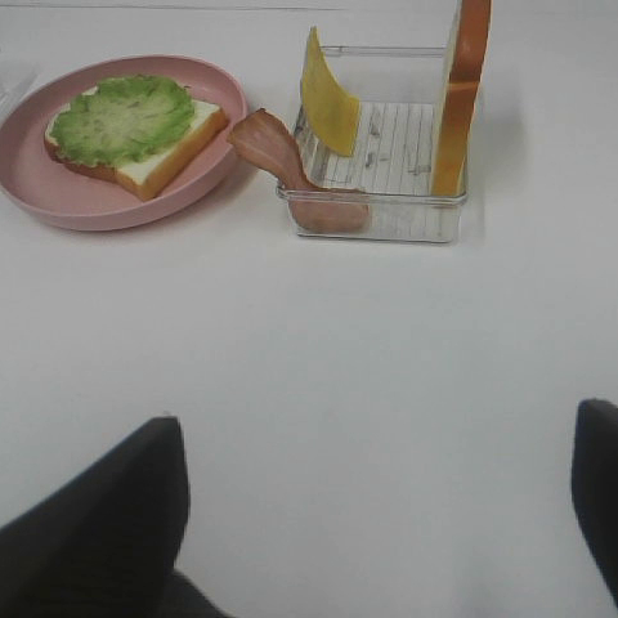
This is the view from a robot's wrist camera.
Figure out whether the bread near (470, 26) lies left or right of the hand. right
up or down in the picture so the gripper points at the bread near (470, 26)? up
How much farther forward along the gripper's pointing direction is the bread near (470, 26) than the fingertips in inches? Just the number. 12.9
